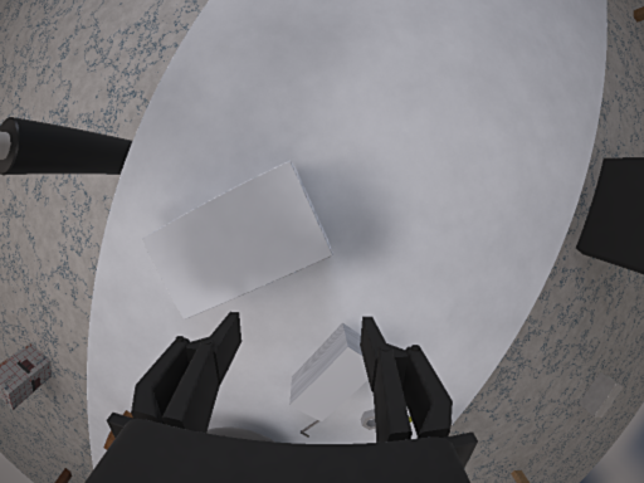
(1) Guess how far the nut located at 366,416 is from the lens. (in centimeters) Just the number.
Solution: 33.2
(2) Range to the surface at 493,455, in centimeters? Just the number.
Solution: 139.7
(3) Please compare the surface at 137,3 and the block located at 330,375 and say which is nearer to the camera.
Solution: block located at 330,375
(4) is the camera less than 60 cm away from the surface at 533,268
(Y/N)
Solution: Y
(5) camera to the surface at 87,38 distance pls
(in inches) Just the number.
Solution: 33.7
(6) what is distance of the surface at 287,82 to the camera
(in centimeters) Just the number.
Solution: 26.9
